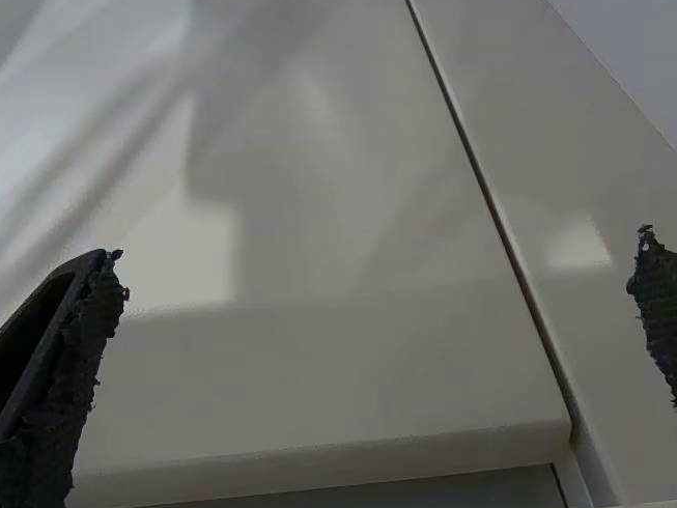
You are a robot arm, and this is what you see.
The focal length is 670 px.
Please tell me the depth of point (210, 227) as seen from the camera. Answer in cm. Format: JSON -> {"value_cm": 24.8}
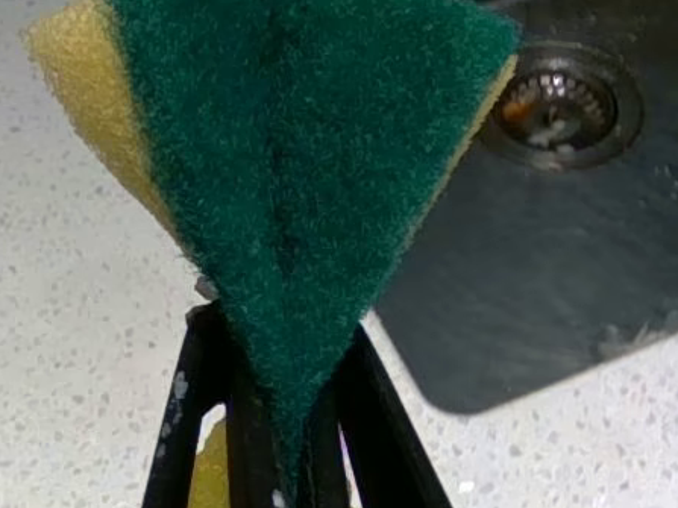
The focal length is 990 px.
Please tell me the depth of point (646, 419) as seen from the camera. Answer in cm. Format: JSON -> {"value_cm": 32.0}
